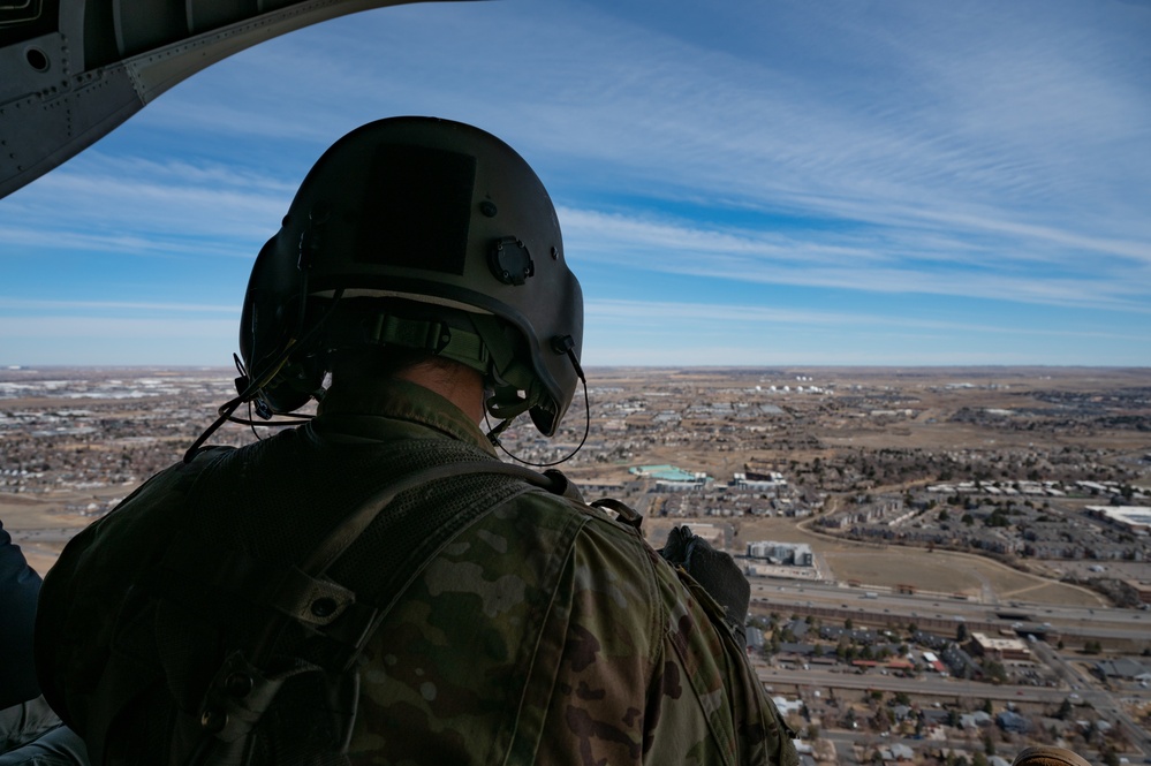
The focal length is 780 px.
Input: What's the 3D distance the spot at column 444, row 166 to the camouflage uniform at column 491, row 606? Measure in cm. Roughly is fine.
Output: 45 centimetres
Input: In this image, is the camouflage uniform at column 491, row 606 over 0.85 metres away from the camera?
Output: no
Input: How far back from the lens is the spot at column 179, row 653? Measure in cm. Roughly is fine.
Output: 53 centimetres
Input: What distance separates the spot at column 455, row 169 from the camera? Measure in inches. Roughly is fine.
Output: 30 inches
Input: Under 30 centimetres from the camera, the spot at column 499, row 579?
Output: no
